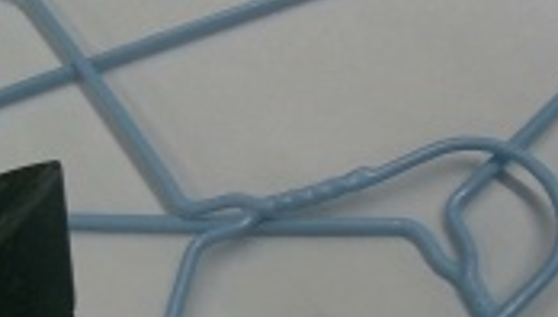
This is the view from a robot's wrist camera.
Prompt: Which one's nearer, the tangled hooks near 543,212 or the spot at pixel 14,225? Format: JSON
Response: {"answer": "spot at pixel 14,225"}

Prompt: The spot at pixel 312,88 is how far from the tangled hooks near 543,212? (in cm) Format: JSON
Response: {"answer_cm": 8.0}

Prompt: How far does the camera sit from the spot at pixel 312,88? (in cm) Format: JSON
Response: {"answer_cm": 22.5}

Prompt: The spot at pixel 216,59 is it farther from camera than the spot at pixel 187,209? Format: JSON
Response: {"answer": true}

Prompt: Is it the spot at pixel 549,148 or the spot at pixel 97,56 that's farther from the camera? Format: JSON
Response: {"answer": "spot at pixel 97,56"}

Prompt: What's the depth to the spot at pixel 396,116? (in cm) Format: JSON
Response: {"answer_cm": 21.4}

